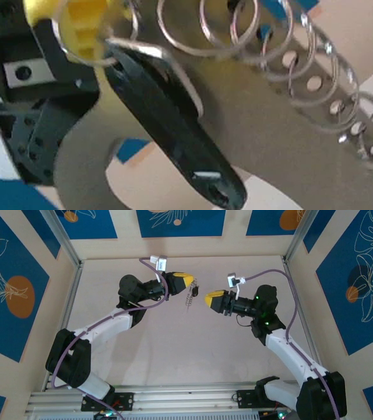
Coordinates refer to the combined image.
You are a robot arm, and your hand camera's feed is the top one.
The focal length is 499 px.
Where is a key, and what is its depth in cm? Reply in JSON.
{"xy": [180, 133], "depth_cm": 11.5}
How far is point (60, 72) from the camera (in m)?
0.15
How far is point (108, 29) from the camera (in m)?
0.12
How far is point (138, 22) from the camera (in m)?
0.12
